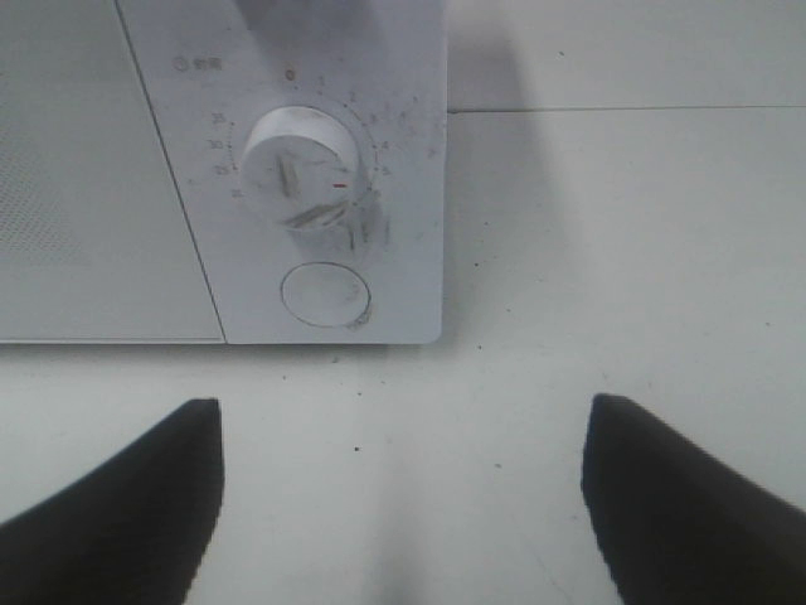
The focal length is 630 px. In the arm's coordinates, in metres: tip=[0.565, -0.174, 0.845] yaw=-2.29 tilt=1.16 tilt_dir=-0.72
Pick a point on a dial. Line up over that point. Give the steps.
Dial: at (300, 164)
Going straight down, the gripper lands: below the image
Error right in the image ≈ -0.029 m
Error up in the image ≈ 0.100 m
Image right, in the arm's axes = (cos(yaw), sin(yaw)) = (cos(-2.29), sin(-2.29)) = (-0.659, -0.752)
Image up, in the arm's axes = (-sin(yaw), cos(yaw)) = (0.752, -0.659)
Move = error right * image right + error up * image up = -0.029 * (-0.659, -0.752) + 0.100 * (0.752, -0.659) = (0.094, -0.044) m
Target = tip + move = (0.565, -0.174) + (0.094, -0.044) = (0.659, -0.218) m
Length of the move = sqrt(0.094^2 + (-0.044)^2) = 0.104 m
Already lined up (within 0.02 m)? 0.104 >= 0.02, so no
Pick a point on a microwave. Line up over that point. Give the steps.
Microwave: at (222, 167)
Going straight down, the gripper lands: below the image
Error right in the image ≈ -0.059 m
Error up in the image ≈ 0.118 m
Image right, in the arm's axes = (cos(yaw), sin(yaw)) = (cos(-2.29), sin(-2.29)) = (-0.659, -0.752)
Image up, in the arm's axes = (-sin(yaw), cos(yaw)) = (0.752, -0.659)
Move = error right * image right + error up * image up = -0.059 * (-0.659, -0.752) + 0.118 * (0.752, -0.659) = (0.128, -0.033) m
Target = tip + move = (0.565, -0.174) + (0.128, -0.033) = (0.693, -0.207) m
Length of the move = sqrt(0.128^2 + (-0.033)^2) = 0.132 m
Already lined up (within 0.02 m)? 0.132 >= 0.02, so no
